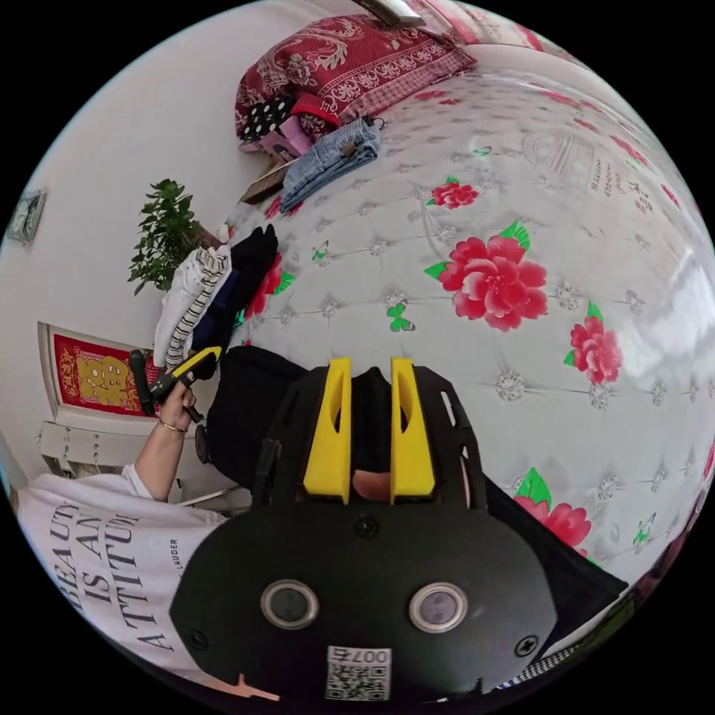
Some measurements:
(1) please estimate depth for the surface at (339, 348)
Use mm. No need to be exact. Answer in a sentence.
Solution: Along the camera's viewing axis, the surface at (339, 348) is 393 millimetres out.
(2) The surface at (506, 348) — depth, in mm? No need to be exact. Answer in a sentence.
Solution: From where the picture was taken, the surface at (506, 348) is about 245 millimetres away.
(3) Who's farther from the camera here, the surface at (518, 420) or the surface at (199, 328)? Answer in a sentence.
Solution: Comparing the surface at (518, 420) with the surface at (199, 328), the object at greater depth is the surface at (199, 328).
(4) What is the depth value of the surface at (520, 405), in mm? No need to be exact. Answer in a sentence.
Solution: The depth of the surface at (520, 405) is 223 millimetres.
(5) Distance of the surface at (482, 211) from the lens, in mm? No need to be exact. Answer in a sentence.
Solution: The surface at (482, 211) lies at roughly 283 millimetres from the camera.
